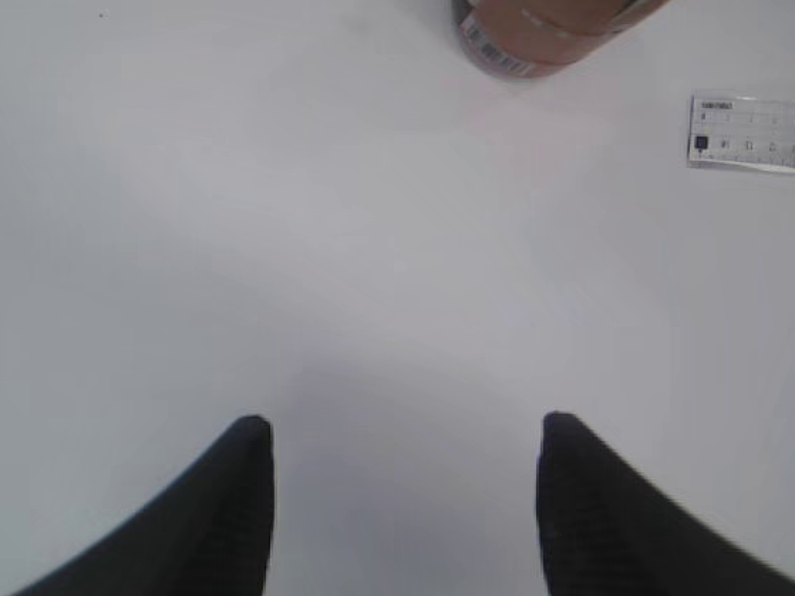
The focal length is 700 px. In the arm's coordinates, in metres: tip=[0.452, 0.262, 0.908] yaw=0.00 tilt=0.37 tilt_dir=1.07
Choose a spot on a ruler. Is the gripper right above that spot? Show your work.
Ruler: pixel (743, 132)
Where the gripper would land: (332, 352)
Error right in the image ≈ 0.164 m
Error up in the image ≈ 0.086 m
Image right, in the arm's axes = (cos(yaw), sin(yaw)) = (cos(0.00), sin(0.00)) = (1.000, 0.000)
Image up, in the arm's axes = (-sin(yaw), cos(yaw)) = (0.000, 1.000)
Move = error right × image right + error up × image up = 0.164 × (1.000, 0.000) + 0.086 × (0.000, 1.000) = (0.164, 0.086) m
New position = tip + move = (0.452, 0.262) + (0.164, 0.086) = (0.616, 0.348) m
Distance to move = √(0.164² + 0.086²) = 0.185 m
Lined up (within 0.02 m)? 0.185 ≥ 0.02, so no
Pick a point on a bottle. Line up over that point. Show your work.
Bottle: pixel (528, 19)
Where the gripper would land: (332, 352)
Error right in the image ≈ 0.052 m
Error up in the image ≈ 0.106 m
Image right, in the arm's axes = (cos(yaw), sin(yaw)) = (cos(0.00), sin(0.00)) = (1.000, 0.000)
Image up, in the arm's axes = (-sin(yaw), cos(yaw)) = (0.000, 1.000)
Move = error right × image right + error up × image up = 0.052 × (1.000, 0.000) + 0.106 × (0.000, 1.000) = (0.052, 0.106) m
New position = tip + move = (0.452, 0.262) + (0.052, 0.106) = (0.504, 0.368) m
Distance to move = √(0.052² + 0.106²) = 0.118 m
Already lined up (within 0.02 m)? 0.118 ≥ 0.02, so no
